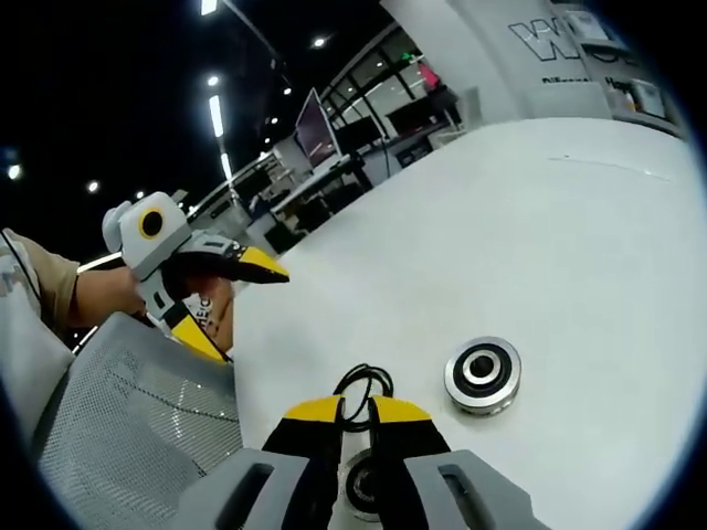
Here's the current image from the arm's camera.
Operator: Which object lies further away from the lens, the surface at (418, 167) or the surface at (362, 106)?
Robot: the surface at (362, 106)
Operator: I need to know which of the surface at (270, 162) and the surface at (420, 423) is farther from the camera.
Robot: the surface at (270, 162)
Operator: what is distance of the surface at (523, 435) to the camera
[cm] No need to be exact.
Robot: 7 cm
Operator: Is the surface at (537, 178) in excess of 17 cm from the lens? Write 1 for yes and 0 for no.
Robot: 1
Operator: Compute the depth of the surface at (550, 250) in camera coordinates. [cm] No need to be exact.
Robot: 15 cm
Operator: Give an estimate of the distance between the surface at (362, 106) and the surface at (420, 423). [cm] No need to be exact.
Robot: 418 cm
